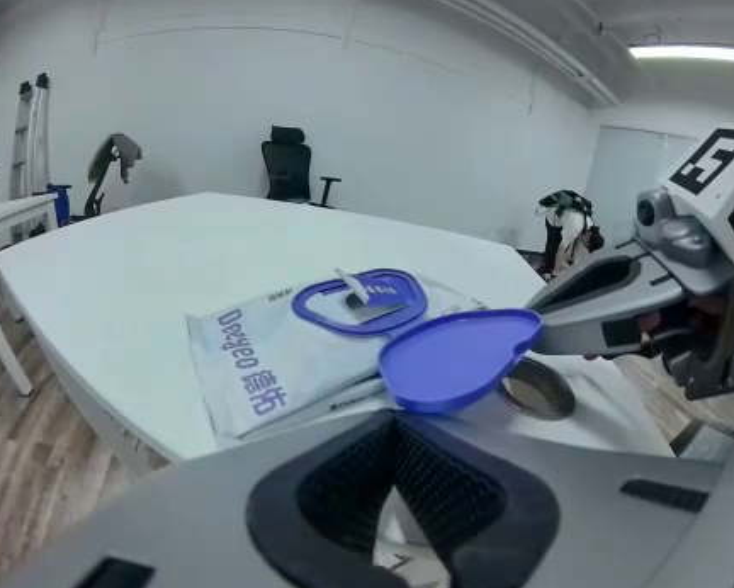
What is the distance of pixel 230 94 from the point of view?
193.9 cm

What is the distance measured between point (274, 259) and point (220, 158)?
104.45 inches

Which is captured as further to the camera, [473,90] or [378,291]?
[473,90]

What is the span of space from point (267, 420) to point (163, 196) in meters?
3.105

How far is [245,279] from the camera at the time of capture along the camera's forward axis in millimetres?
260

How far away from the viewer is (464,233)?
3.287 meters

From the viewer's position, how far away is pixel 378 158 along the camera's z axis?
2590 mm

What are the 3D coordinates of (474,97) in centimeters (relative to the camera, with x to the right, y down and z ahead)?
(124.0, -235.4, 242.8)

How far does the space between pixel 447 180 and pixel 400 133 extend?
0.826 metres

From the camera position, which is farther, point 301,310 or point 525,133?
point 525,133

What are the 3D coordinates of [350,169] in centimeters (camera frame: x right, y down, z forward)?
(-18.9, -133.5, 258.0)

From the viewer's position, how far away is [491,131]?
2.665 meters

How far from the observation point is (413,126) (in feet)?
8.158

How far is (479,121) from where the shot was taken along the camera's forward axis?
257.8 cm

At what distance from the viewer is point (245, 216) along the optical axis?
49.6cm

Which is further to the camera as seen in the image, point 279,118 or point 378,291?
point 279,118

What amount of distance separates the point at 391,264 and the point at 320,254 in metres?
0.101
